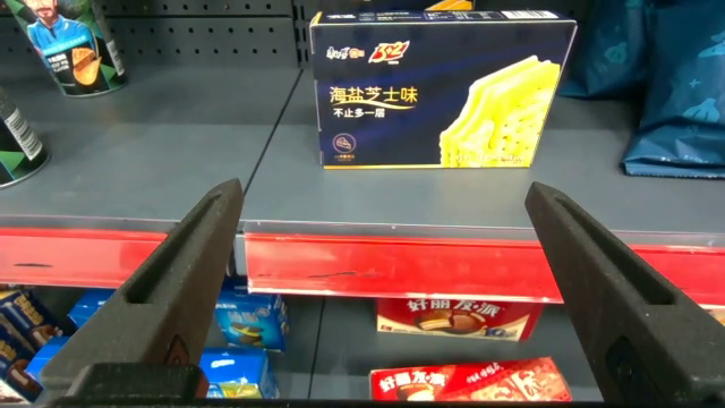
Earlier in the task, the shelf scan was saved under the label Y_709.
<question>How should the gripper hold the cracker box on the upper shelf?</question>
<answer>gently by its sides, without crushing it</answer>
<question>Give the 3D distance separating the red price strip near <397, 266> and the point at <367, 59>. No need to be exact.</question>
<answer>14 cm</answer>
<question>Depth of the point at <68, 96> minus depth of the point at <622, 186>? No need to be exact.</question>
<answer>12 cm</answer>
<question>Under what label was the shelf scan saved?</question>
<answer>The shelf scan was saved under the label Y_709.</answer>
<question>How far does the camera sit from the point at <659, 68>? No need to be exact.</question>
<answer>30 cm</answer>
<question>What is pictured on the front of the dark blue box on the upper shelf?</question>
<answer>a stack of yellow crackers</answer>
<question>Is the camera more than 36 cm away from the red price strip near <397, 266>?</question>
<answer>no</answer>
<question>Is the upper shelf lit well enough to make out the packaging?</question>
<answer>Yes, the upper shelf is brightly lit and the packaging is easy to make out.</answer>
